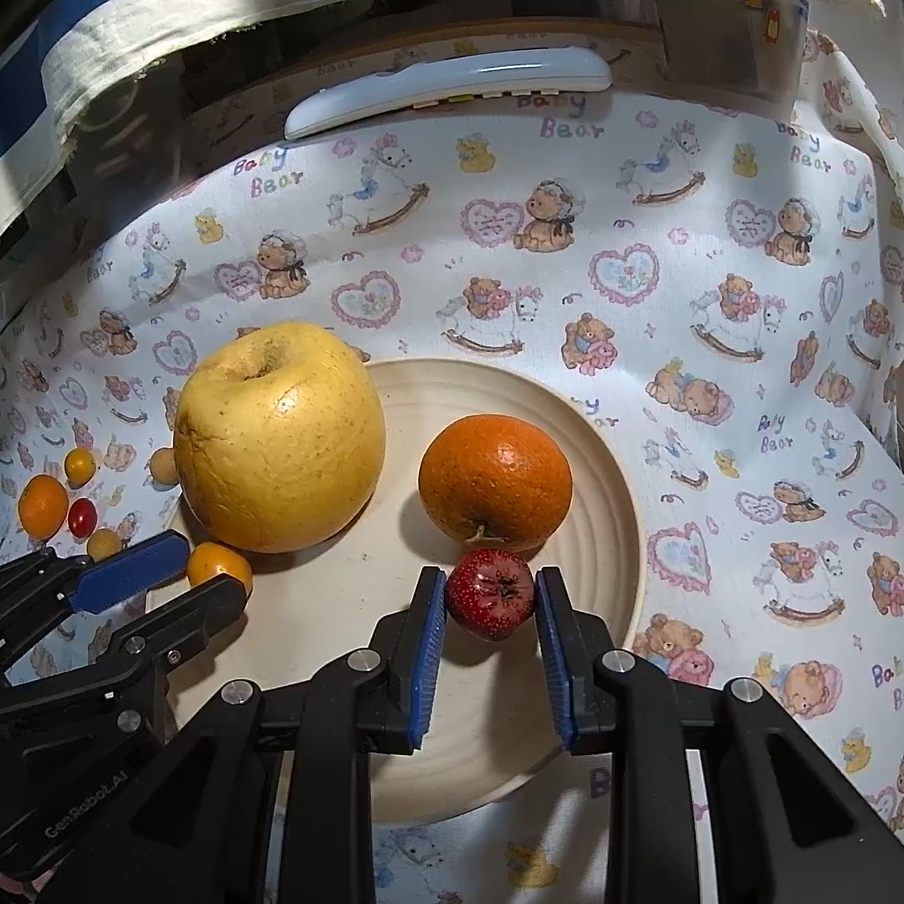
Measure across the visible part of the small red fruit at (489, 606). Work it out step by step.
True size: about 2.5 cm
Edge pixels: (488, 639), (492, 548)
Size in pixels = sqrt((492 - 488)^2 + (639 - 548)^2) = 91 px
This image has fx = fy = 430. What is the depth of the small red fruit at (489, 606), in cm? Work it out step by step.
Depth = focal length * true size / size in pixels = 430 * 2.5 / 91 = 11.8 cm
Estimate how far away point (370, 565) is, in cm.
15.6
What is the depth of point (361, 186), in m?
0.151
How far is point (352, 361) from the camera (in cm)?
14.6
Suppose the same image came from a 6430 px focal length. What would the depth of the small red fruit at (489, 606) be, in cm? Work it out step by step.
Depth = focal length * true size / size in pixels = 6430 * 2.5 / 91 = 176.6 cm
